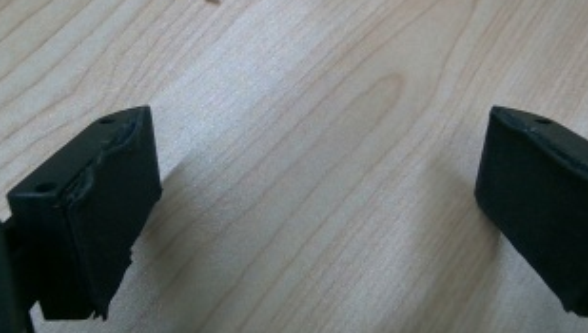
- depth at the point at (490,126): 8.9 centimeters
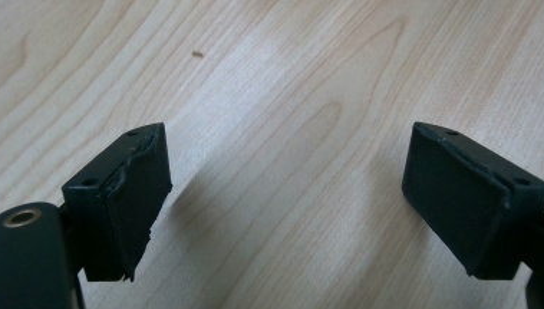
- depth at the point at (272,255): 9.9 centimeters
